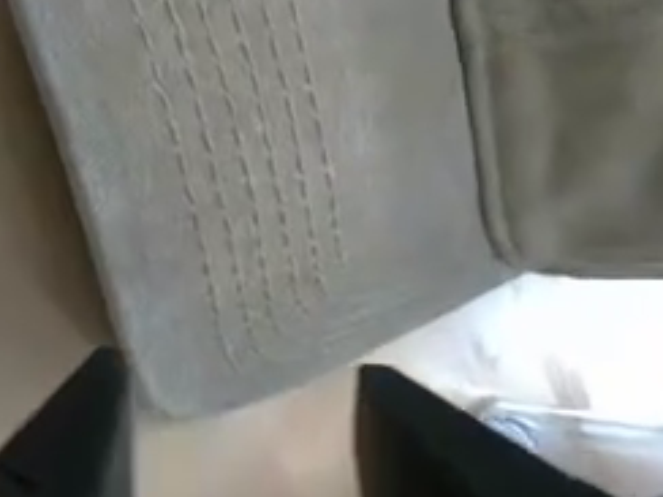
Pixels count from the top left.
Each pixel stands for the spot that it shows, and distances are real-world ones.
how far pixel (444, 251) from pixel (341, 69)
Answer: 45 mm
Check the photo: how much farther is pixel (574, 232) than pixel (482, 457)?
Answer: 102 mm
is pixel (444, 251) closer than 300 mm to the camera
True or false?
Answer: True
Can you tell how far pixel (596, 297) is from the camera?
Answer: 298 mm
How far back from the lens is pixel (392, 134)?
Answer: 169 mm
